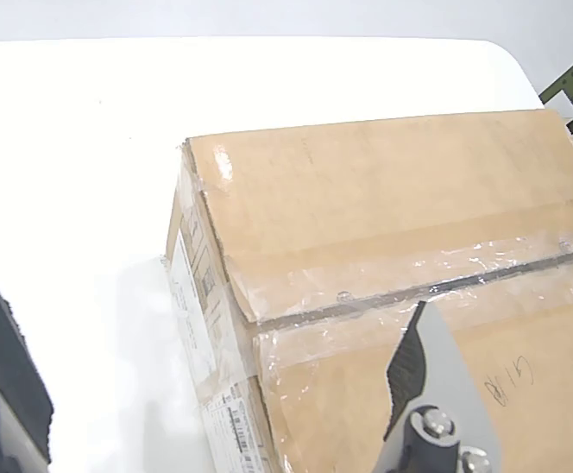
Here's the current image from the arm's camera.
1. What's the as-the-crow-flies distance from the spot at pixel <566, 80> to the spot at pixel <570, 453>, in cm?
Roughly 114.3 centimetres.
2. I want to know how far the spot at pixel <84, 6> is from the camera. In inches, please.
It's 50.7 inches away.
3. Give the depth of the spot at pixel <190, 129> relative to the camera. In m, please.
0.449 metres, roughly.
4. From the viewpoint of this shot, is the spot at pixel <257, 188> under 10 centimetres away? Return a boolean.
False
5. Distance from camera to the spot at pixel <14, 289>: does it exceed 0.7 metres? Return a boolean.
False
